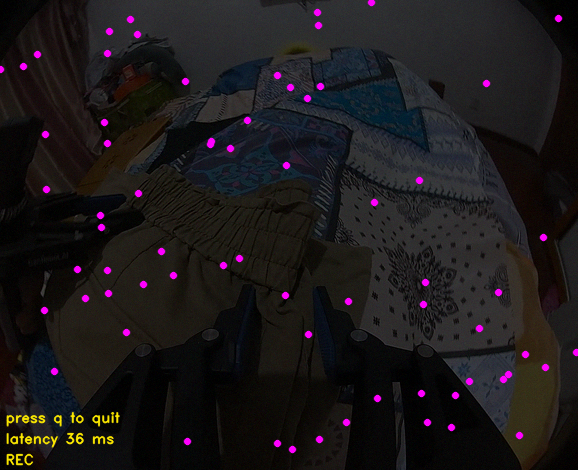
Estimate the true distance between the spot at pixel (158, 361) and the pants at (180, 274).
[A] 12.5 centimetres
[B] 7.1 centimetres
B

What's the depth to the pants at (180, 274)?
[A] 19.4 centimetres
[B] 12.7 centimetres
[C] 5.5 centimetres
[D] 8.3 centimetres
B

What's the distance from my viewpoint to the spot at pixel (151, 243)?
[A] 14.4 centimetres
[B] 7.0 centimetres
A

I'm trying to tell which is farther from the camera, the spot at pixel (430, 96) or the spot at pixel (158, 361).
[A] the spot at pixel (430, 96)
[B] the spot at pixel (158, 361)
A

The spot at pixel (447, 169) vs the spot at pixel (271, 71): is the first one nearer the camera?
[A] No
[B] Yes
B

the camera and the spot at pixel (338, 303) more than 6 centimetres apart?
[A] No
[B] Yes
B

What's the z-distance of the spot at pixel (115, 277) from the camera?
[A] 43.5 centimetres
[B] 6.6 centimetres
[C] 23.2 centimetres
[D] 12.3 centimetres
D

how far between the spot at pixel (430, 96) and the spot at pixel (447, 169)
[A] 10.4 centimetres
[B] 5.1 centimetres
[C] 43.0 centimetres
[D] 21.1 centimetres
D

